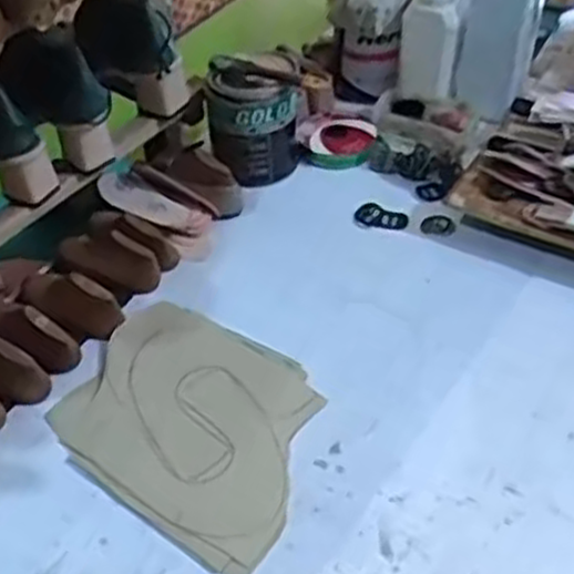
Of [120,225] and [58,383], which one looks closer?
[58,383]

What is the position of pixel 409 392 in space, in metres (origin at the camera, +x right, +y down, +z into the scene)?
(0.118, 0.104, 0.841)

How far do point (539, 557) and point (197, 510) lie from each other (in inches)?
11.18

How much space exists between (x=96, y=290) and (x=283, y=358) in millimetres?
204

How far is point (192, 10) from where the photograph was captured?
147.1 centimetres

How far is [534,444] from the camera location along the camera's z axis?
2.590ft

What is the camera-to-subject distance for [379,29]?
111.4cm

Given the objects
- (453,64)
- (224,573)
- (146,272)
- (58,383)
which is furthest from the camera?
(453,64)

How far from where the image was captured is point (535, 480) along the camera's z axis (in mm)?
761

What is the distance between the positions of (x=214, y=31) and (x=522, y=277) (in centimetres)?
64.3

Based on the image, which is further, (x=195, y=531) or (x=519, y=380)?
(x=519, y=380)

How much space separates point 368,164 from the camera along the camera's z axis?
108.0 cm

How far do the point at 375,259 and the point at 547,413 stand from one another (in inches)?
10.08

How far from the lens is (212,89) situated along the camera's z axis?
1.013m

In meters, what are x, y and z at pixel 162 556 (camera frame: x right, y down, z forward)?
(-0.106, 0.230, 0.704)

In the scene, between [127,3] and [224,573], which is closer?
[224,573]

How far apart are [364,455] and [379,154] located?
44.3 cm

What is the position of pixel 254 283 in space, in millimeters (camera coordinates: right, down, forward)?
(-37, -4, 932)

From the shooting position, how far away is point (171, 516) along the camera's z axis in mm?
729

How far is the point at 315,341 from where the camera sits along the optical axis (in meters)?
0.871

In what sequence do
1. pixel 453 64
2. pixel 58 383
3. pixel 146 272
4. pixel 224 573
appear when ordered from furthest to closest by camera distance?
pixel 453 64
pixel 146 272
pixel 58 383
pixel 224 573

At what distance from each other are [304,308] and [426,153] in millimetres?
281

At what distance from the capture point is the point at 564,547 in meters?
0.713
